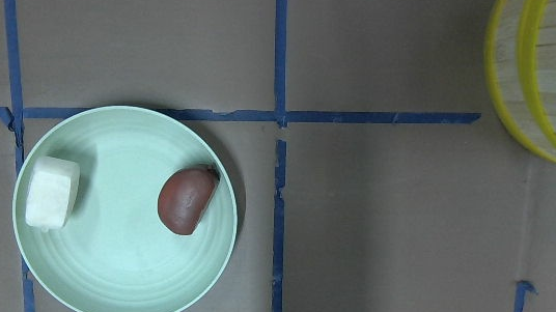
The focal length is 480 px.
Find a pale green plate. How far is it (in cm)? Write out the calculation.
Location: (113, 265)
Endpoints: (24, 164), (225, 265)
Size in the image = sqrt((225 - 24)^2 + (265 - 164)^2) = 225 px
True size: about 19.6 cm
Depth = focal length * true size / size in the image = 480 * 19.6 / 225 = 41.8 cm
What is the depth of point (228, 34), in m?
0.43
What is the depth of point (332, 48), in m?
0.43
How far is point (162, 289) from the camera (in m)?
0.46
